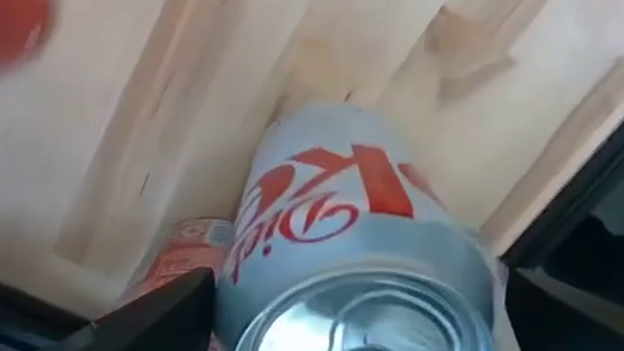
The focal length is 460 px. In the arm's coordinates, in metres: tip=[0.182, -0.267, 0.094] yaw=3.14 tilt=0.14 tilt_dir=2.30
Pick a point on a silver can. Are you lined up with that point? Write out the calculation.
Silver can: at (359, 300)
Where the gripper would land: (364, 287)
Offset right in the picture ≈ -0.005 m
Offset up in the picture ≈ 0.011 m, ignoring height (the point only appears below the landing spot because of the viewpoint)
Picture right, in the arm's axes = (cos(yaw), sin(yaw)) = (cos(3.14), sin(3.14)) = (-1.000, 0.002)
Picture up, in the arm's axes = (-sin(yaw), cos(yaw)) = (-0.002, -1.000)
Move = offset right × picture right + offset up × picture up = -0.005 × (-1.000, 0.002) + 0.011 × (-0.002, -1.000) = (0.005, -0.011) m
New position = tip + move = (0.182, -0.267) + (0.005, -0.011) = (0.187, -0.278) m
Distance to move = √(0.005² + (-0.011)²) = 0.012 m
Lined up (within 0.02 m)? 0.012 < 0.02, so yes
